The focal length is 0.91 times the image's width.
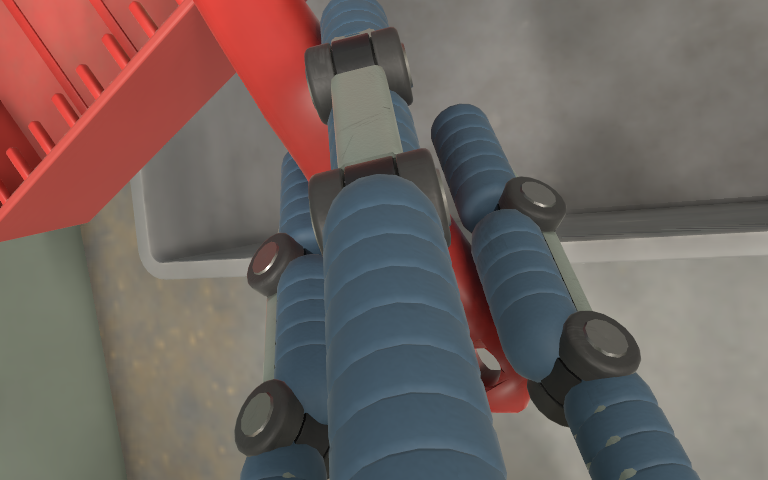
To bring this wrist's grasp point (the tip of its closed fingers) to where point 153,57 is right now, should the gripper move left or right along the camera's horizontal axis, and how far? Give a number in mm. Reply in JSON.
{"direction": "left", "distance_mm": 60}

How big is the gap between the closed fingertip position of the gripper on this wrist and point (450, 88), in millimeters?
451

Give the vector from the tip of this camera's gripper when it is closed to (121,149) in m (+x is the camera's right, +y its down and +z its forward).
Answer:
(-0.083, -0.003, 0.050)

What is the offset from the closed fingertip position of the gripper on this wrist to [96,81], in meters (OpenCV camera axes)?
(-0.078, -0.018, 0.019)

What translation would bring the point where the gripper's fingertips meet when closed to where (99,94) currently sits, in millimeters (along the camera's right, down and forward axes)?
(-77, -14, 18)

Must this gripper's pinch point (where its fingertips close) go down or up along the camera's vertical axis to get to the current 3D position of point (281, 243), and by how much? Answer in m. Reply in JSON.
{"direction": "down", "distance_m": 0.027}

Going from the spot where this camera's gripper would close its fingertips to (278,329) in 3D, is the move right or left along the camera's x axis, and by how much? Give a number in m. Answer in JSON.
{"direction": "left", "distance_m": 0.021}

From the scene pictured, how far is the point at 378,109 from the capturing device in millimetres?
113

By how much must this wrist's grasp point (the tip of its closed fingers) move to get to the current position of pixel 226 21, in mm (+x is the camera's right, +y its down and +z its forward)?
(-37, -26, -7)

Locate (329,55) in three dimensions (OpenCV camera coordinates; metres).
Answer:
(-0.010, -0.033, 0.128)

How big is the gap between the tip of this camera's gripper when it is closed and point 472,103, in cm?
44.4

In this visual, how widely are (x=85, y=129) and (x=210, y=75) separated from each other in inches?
1.63

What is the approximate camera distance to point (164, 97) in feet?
0.694

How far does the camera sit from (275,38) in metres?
0.163

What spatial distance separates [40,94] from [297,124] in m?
0.143

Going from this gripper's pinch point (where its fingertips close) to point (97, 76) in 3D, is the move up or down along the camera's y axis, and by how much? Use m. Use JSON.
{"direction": "up", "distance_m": 0.031}

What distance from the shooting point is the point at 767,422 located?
0.533 metres

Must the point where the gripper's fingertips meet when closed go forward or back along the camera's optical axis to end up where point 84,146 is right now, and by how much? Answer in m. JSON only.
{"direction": "forward", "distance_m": 0.032}

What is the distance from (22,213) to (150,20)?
0.080 m

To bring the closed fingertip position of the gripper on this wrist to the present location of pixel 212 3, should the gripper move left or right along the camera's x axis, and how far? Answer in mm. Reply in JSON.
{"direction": "left", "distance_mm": 40}
